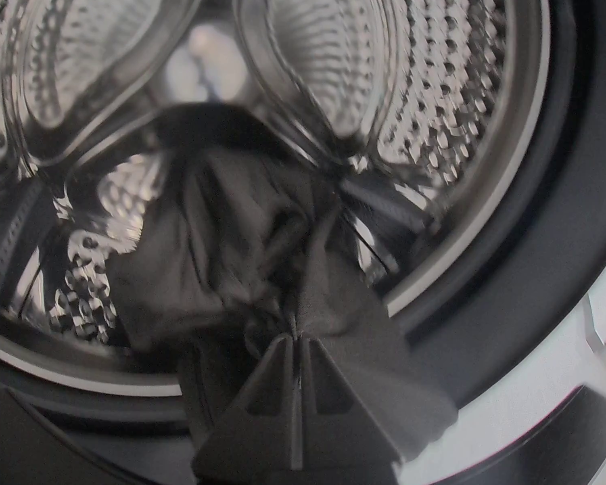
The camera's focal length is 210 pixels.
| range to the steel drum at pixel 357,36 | 21cm |
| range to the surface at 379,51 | 21cm |
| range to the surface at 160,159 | 19cm |
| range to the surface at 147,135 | 16cm |
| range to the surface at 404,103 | 22cm |
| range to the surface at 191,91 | 15cm |
